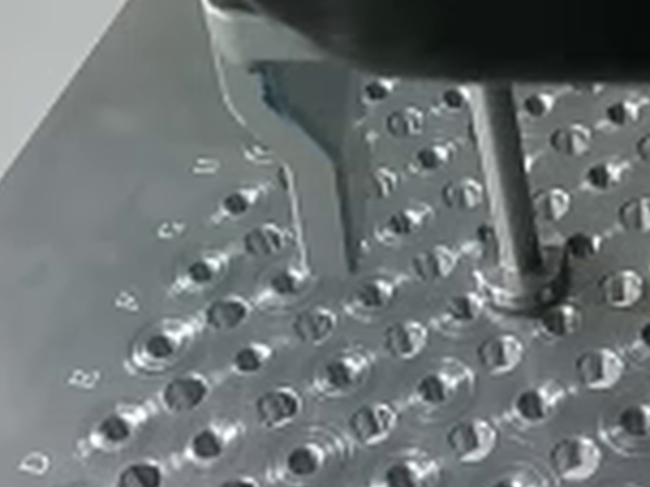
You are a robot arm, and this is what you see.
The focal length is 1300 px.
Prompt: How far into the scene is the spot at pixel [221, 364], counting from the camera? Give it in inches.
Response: about 10.7 in

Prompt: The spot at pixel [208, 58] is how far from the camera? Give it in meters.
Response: about 0.339 m

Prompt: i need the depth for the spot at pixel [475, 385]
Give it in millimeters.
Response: about 253 mm

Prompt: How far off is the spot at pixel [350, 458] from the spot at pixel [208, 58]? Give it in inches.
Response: about 5.1 in

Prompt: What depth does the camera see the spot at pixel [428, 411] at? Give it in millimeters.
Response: about 252 mm

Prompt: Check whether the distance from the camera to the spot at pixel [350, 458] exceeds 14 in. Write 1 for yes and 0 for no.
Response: 0

